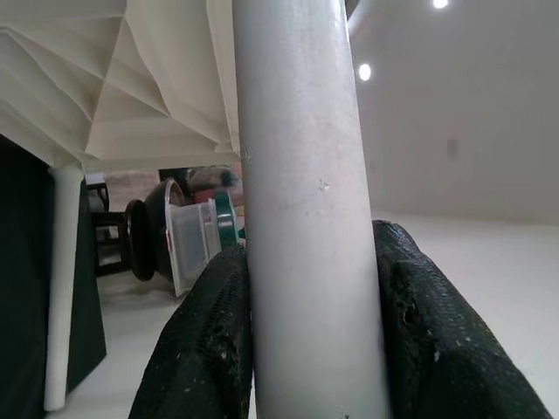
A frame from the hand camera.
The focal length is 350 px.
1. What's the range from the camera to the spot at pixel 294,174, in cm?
about 7.4 cm
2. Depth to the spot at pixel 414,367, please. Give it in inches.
about 2.4 in
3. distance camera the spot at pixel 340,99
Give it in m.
about 0.077 m
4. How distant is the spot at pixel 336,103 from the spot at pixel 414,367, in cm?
about 5.3 cm
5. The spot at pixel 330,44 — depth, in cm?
about 7.7 cm
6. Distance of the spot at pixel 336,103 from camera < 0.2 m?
yes
